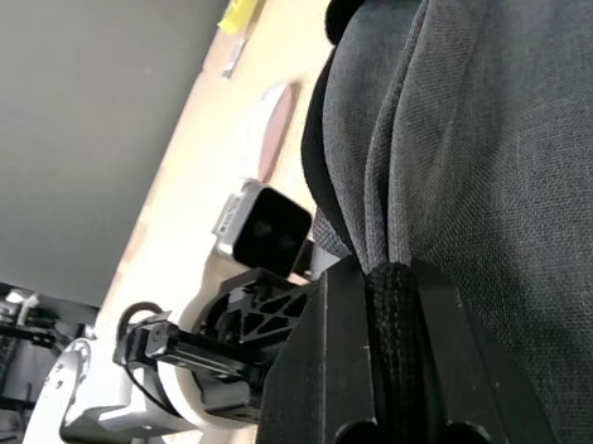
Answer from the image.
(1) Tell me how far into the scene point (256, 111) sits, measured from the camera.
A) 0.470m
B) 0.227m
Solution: A) 0.470m
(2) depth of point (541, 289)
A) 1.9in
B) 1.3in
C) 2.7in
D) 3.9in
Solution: D) 3.9in
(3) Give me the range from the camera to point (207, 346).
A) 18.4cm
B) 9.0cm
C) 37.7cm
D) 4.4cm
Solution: A) 18.4cm
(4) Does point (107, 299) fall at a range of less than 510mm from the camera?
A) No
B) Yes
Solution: A) No
